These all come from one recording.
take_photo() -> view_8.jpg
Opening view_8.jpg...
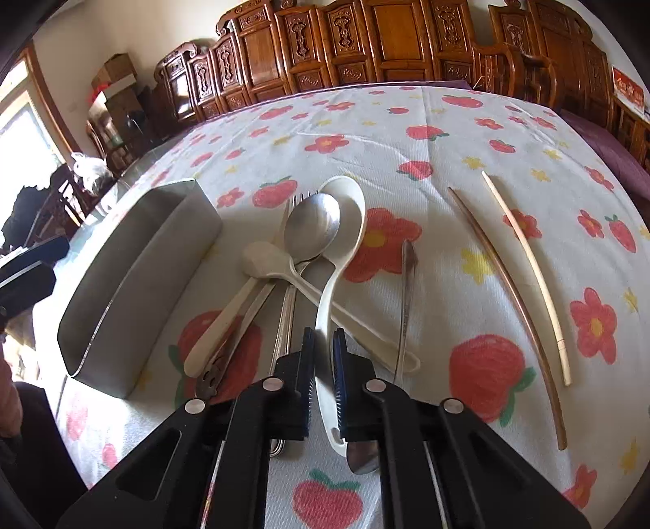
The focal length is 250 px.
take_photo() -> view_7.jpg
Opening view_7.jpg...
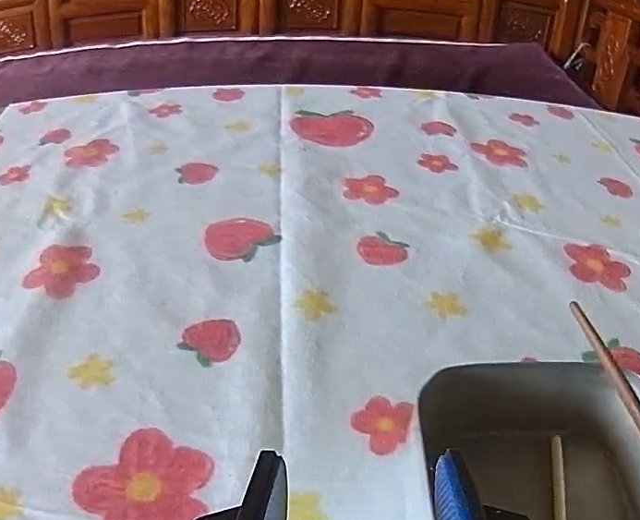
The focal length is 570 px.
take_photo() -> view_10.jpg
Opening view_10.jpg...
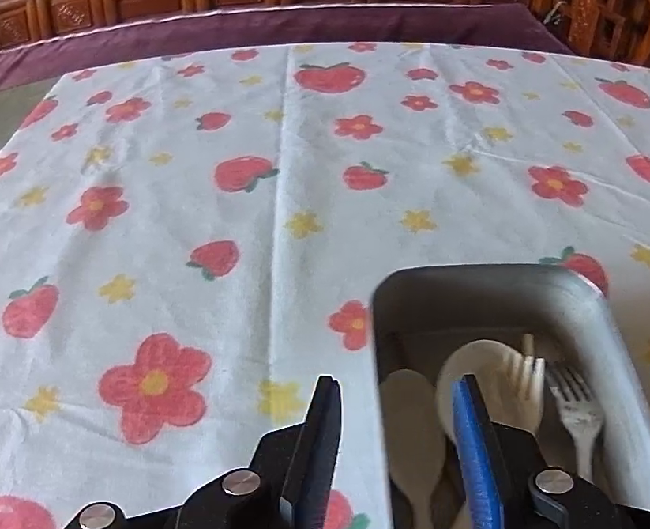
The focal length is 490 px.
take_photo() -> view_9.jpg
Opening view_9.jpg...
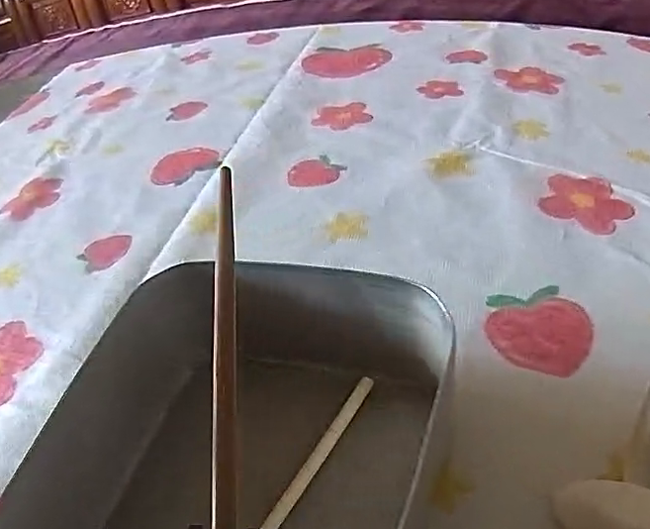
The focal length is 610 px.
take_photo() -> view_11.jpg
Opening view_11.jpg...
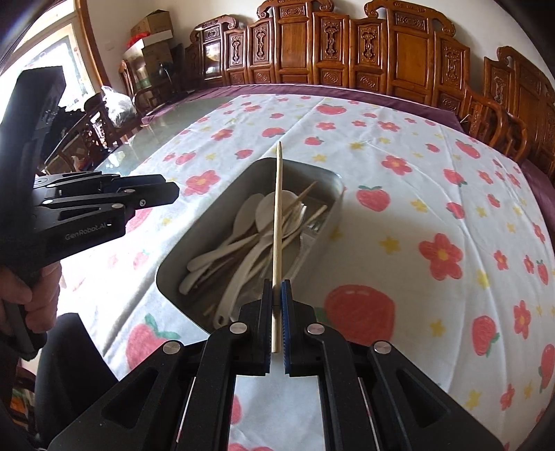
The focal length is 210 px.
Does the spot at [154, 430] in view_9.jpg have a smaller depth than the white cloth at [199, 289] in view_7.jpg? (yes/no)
yes
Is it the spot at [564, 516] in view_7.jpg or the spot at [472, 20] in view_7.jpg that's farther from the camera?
spot at [472, 20] in view_7.jpg
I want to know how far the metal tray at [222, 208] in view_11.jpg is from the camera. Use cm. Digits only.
24.3
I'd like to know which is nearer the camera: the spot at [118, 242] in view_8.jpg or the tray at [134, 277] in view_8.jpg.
tray at [134, 277] in view_8.jpg
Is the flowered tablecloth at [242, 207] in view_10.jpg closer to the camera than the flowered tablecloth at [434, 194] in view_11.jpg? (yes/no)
no
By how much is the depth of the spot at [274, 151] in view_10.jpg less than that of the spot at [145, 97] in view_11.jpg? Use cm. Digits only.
79.0
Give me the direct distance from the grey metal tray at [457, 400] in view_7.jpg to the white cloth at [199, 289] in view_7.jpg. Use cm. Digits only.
18.0
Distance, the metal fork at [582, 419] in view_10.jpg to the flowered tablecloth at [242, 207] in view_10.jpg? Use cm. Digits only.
27.2
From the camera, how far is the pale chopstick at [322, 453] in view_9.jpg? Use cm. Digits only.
21.9
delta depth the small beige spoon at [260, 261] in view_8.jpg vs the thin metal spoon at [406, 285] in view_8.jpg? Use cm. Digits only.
2.7
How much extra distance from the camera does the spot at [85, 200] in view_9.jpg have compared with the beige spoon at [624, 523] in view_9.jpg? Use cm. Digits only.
23.5
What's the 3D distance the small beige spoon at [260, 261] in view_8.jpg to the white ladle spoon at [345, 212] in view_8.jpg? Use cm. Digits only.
6.8
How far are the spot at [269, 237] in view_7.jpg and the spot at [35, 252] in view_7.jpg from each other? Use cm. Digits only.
17.3
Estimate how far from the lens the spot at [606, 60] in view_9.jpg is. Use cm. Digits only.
47.8
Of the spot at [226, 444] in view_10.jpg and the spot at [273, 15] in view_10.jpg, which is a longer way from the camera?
spot at [273, 15] in view_10.jpg
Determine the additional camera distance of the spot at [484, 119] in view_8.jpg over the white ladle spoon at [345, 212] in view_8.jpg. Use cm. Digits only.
10.4
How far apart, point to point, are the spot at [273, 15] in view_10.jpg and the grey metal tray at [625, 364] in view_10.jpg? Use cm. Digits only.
106.6
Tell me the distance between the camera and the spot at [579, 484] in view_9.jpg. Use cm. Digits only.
19.5
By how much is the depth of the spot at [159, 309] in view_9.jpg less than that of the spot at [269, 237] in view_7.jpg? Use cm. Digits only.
16.3
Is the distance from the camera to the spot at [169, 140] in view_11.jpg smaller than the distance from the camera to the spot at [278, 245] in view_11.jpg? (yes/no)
no
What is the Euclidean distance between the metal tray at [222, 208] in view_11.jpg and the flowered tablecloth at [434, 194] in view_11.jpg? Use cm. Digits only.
31.1
